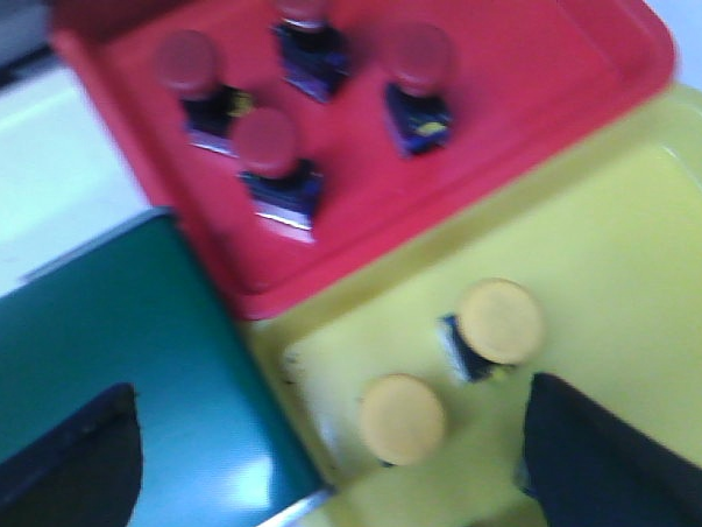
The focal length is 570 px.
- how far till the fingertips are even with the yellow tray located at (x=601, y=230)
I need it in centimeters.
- Around 23.5 cm forward.
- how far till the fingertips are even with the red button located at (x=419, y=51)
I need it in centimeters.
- Around 21.7 cm forward.
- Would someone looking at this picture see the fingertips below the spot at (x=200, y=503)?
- No.
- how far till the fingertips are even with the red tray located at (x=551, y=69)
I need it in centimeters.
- Around 30.2 cm forward.
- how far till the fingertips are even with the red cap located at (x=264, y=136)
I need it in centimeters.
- Around 19.2 cm forward.
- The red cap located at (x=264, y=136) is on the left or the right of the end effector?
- From what I can see, left.
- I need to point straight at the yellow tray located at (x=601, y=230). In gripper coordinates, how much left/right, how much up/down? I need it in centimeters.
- Aligning the claw with the yellow tray located at (x=601, y=230) in the tool frame takes 15.8 cm right and 3.0 cm down.
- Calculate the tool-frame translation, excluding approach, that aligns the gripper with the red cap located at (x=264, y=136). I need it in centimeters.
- Aligning the claw with the red cap located at (x=264, y=136) in the end effector's frame takes 3.7 cm left and 3.1 cm up.
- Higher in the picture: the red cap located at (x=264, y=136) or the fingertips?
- The red cap located at (x=264, y=136) is higher in the picture.
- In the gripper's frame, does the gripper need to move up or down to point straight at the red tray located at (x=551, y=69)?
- To aim directly at the red tray located at (x=551, y=69), the end effector must shift, in its own frame, up.
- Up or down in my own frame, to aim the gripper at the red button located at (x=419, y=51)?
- In the tool frame, pointing straight at the red button located at (x=419, y=51) requires the gripper to move up.
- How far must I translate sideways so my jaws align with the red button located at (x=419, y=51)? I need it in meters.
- 0.042 m right to line up with the red button located at (x=419, y=51).
